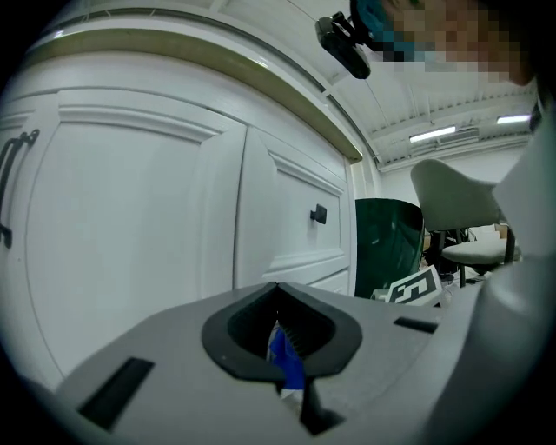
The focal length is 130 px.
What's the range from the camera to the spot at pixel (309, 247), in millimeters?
The depth is 220 mm.

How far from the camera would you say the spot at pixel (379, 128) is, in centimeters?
Estimated at 223.1 cm.

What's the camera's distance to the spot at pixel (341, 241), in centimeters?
Roughly 29.0 cm from the viewpoint.

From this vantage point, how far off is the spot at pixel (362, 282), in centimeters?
It's about 62.5 cm away.

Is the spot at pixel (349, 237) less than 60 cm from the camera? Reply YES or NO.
YES

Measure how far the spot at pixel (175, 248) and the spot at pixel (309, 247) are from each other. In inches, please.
About 7.6 in, straight-line.

